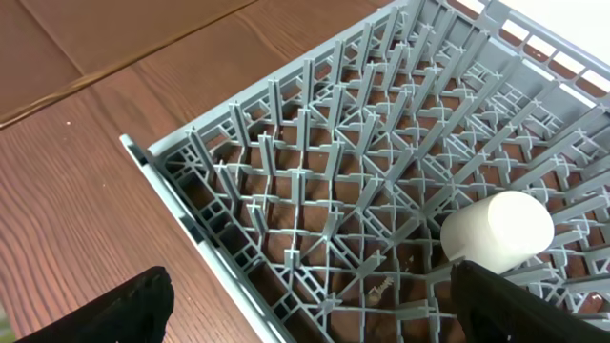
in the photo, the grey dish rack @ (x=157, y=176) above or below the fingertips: above
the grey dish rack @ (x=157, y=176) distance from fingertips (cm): 23.2
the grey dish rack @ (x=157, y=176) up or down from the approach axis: down
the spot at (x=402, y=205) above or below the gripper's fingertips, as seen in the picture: above
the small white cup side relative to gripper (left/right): right
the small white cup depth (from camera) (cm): 26.7
